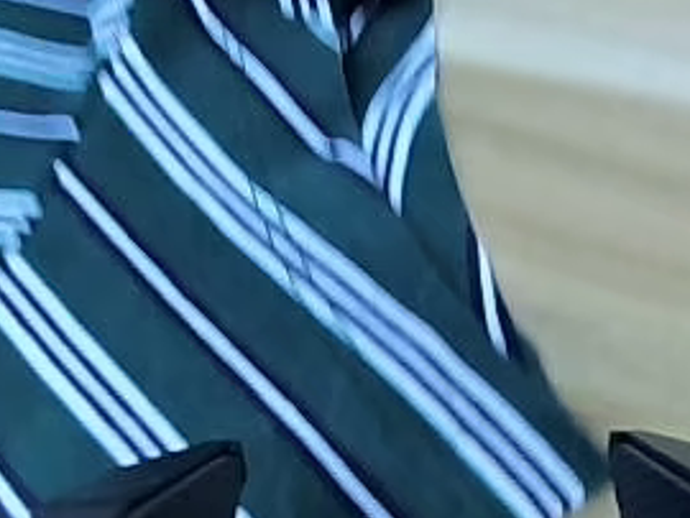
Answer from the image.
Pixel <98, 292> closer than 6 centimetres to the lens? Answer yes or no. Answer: no
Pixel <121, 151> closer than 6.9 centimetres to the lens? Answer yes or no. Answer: no
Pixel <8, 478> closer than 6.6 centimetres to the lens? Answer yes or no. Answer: no
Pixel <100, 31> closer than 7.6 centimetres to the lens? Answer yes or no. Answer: no
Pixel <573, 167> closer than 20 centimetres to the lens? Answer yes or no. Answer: yes
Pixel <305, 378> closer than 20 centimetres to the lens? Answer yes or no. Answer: yes
